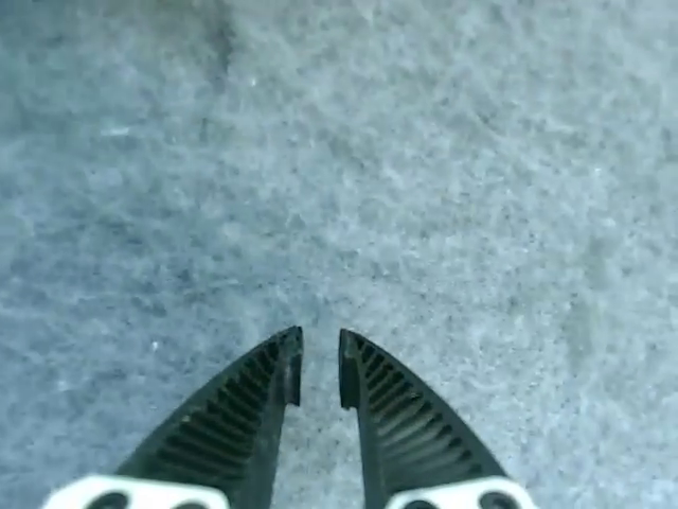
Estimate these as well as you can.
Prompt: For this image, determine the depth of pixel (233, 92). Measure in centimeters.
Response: 13 cm

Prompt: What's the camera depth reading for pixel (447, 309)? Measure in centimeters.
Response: 14 cm

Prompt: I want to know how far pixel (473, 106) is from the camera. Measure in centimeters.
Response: 14 cm

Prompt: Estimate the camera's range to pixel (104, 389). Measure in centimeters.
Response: 12 cm

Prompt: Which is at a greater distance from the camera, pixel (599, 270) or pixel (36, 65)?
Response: Pixel (599, 270)

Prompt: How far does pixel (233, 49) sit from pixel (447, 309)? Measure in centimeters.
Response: 9 cm

